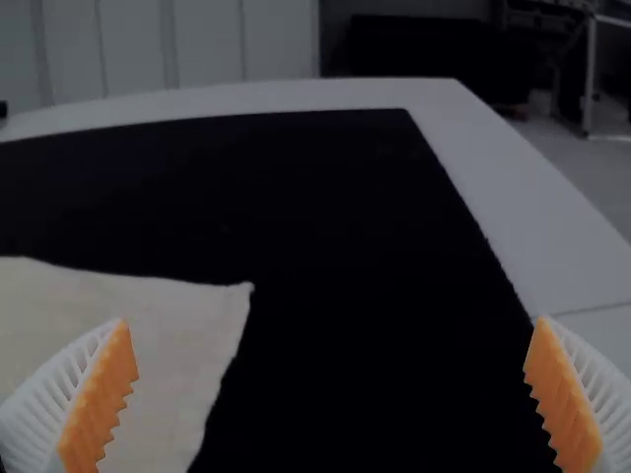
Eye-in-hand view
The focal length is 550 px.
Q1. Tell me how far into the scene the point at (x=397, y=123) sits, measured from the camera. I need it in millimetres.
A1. Its depth is about 798 mm.

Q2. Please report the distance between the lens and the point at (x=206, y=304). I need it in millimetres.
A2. Close to 429 mm.

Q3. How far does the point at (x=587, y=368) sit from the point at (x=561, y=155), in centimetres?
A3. It's about 279.1 cm.

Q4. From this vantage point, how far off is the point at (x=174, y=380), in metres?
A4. Looks like 0.356 m.

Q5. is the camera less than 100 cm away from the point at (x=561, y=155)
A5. no

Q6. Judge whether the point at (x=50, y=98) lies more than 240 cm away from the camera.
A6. yes

